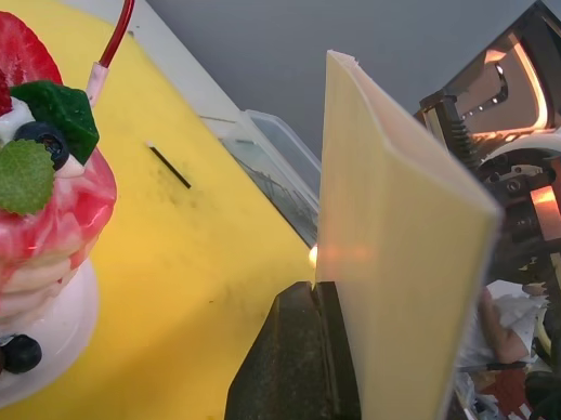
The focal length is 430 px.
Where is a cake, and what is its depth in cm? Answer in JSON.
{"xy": [28, 186], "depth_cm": 11.6}
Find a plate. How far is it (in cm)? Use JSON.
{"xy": [64, 330], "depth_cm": 16.9}
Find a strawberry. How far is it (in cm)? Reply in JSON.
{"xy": [25, 62], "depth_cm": 13.6}
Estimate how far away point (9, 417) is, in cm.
14.5
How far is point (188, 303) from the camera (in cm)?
25.2
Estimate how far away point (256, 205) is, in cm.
42.6
